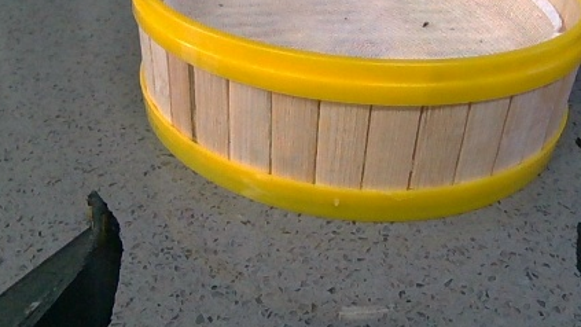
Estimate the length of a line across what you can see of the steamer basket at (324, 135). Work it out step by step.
Actual span ≈ 17.5 cm
Edge pixels: (142, 46), (569, 90)
Apparent span = √((569 − 142)² + (90 − 46)²) = 429 px
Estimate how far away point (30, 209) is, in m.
0.208
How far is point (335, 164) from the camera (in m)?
0.200
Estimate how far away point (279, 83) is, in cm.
18.6
